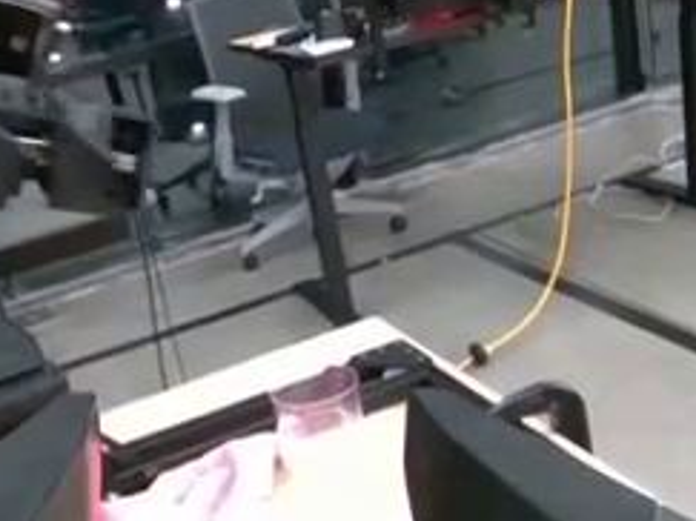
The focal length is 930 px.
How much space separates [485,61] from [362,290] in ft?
6.16

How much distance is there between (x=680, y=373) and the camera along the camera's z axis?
8.732 feet

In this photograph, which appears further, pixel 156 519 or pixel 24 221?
pixel 24 221

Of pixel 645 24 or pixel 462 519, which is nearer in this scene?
pixel 462 519

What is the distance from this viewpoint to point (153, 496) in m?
0.76

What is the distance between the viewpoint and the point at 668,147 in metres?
4.48

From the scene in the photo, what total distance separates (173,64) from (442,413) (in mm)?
4283

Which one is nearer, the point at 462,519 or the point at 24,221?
the point at 462,519

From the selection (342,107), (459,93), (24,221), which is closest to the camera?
(24,221)

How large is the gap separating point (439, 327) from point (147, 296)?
4.229 feet

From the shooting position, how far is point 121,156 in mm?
476

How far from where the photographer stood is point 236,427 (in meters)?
0.89

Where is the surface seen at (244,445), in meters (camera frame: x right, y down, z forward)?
(-0.094, 0.164, 0.824)

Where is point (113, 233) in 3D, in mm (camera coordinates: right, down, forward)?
(-323, -37, 1243)

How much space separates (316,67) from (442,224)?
145.2 cm

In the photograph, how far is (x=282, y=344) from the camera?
3170mm

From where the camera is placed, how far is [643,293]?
313.6 cm

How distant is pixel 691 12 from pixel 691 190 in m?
0.68

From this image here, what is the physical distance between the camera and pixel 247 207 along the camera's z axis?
171.02 inches

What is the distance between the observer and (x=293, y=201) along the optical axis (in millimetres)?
4220

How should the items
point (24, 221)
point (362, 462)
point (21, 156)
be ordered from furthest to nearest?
point (24, 221) > point (362, 462) > point (21, 156)

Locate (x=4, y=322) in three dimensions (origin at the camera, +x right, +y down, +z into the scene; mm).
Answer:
(-285, 51, 736)

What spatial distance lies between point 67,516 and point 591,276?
11.016 feet
